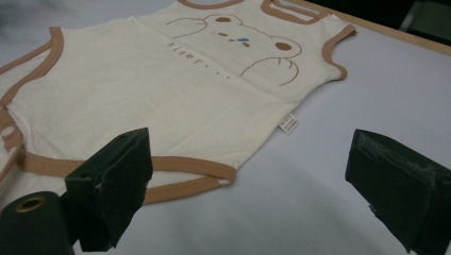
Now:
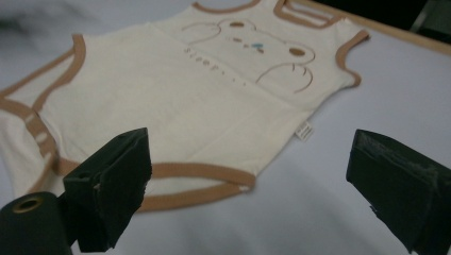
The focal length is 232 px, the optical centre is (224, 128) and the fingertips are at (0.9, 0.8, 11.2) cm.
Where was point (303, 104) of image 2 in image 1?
[287, 97]
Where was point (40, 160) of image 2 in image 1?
[4, 155]
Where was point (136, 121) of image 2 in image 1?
[113, 114]
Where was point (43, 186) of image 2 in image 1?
[4, 182]
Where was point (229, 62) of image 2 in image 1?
[213, 55]
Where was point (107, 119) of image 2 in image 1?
[82, 112]
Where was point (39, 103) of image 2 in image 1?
[9, 96]
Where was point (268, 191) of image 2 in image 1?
[250, 186]
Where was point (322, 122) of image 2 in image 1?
[308, 115]
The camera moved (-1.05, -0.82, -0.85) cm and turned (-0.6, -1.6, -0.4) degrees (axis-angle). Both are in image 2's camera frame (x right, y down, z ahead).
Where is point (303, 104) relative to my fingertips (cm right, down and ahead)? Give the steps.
Match in image 1: (287, 97)
Lens distortion: small
Corrected for the turn = (287, 97) rotated by (0.6, 1.6, 0.4) degrees = (294, 95)
Shift in x = 294 - 303 = -9 px, too small to triangulate
Estimated depth ≈ 23.1 cm
Right of the camera = (x - centre x) · depth / focal length = (303 - 224) · 23.1 / 232 = 7.9 cm
Down from the camera = (y - centre y) · depth / focal length = (104 - 128) · 23.1 / 232 = -2.4 cm
From the fingertips = (right, down, depth) - fingertips = (7.9, -2.4, 23.1) - (0.9, 0.8, 11.2) = (7.0, -3.2, 11.9) cm
Is that point where the fingertips would close? no
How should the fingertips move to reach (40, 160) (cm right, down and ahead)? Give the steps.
Match in image 1: (4, 155)
Lens distortion: small
Corrected for the turn = (4, 155) rotated by (0.6, 1.6, 0.4) degrees = (16, 150)
Shift in x = 16 - 40 = -24 px
Pixels from centre = 16 - 224 = -208 px
Depth = (focal length · move right - pixels from centre · move ahead) / shift = (232 · (-1.05) - (-208) · (-0.85)) / (-24) = (-243.6 - 176.8) / (-24) = -420.4 / (-24) = 17.5 cm
Right of the camera = (x - centre x) · depth / focal length = (40 - 224) · 17.5 / 232 = -13.9 cm
Down from the camera = (y - centre y) · depth / focal length = (160 - 128) · 17.5 / 232 = 2.4 cm
From the fingertips = (right, down, depth) - fingertips = (-13.9, 2.4, 17.5) - (0.9, 0.8, 11.2) = (-14.8, 1.6, 6.3) cm
Is that point where the fingertips would close? no
